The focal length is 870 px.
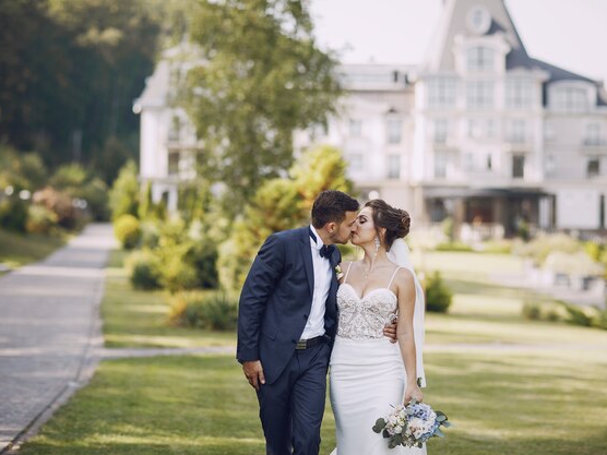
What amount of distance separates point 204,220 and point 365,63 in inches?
1655

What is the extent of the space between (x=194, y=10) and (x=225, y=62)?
210 cm

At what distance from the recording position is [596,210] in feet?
197

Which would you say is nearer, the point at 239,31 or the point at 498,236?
the point at 239,31

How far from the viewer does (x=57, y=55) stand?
237 feet

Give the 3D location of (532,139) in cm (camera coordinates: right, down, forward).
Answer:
(1538, -595, 5885)

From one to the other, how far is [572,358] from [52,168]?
210ft

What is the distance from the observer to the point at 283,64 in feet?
78.4

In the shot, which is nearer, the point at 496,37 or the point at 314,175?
the point at 314,175

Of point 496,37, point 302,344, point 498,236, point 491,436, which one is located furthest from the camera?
point 496,37

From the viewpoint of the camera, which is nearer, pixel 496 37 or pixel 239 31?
pixel 239 31

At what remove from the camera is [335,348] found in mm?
5493

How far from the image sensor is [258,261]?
534 cm

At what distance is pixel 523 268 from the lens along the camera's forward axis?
34.8m

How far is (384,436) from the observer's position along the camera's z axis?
5.29 meters

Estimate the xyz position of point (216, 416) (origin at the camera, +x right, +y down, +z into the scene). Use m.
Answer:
(-0.87, 1.89, 8.76)

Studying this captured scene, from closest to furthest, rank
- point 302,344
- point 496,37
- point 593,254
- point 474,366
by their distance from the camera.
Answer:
point 302,344
point 474,366
point 593,254
point 496,37

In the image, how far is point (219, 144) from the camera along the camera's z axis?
25603 mm

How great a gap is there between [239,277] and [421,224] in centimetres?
3593

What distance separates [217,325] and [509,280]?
17682 millimetres

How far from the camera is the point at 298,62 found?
25.5m

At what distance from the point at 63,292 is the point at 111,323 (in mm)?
5938

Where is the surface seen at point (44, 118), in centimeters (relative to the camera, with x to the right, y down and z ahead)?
(-2188, -921, 7376)
